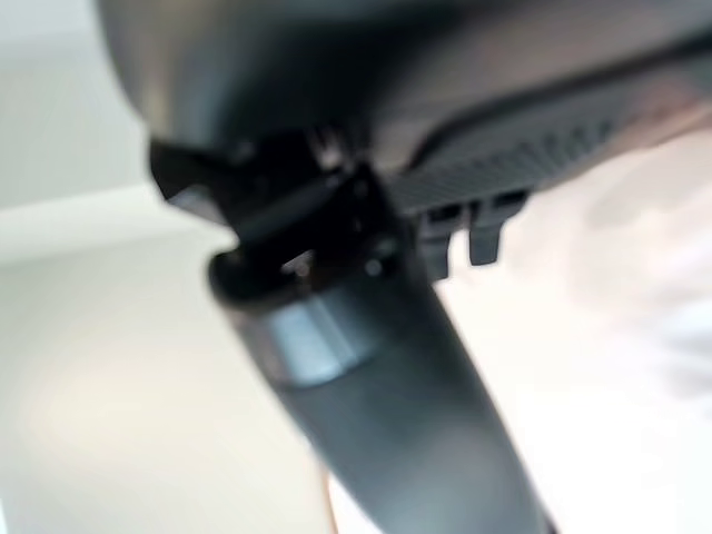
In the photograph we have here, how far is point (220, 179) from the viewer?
0.207 feet

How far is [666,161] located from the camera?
18.8cm

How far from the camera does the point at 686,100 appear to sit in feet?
0.208

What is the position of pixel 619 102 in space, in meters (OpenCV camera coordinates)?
(0.050, -0.033, 0.063)

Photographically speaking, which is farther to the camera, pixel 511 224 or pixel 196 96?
pixel 511 224

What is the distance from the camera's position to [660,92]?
61mm

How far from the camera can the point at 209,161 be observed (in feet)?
0.209

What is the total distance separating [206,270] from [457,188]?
0.064 meters

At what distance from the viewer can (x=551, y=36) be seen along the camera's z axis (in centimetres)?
5.2

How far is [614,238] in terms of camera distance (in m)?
0.197

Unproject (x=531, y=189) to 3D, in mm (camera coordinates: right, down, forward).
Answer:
(52, -26, 99)

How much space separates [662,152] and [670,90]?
0.179 meters

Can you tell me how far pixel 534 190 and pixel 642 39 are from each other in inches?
2.47

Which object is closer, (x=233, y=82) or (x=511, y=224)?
(x=233, y=82)

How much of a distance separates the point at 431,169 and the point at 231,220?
4.7cm

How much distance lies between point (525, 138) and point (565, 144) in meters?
0.011

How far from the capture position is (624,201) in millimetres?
195

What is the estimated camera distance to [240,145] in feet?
0.195

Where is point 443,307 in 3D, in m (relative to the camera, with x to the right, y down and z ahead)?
(0.018, 0.006, 0.068)

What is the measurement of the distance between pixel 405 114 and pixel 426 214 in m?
0.051
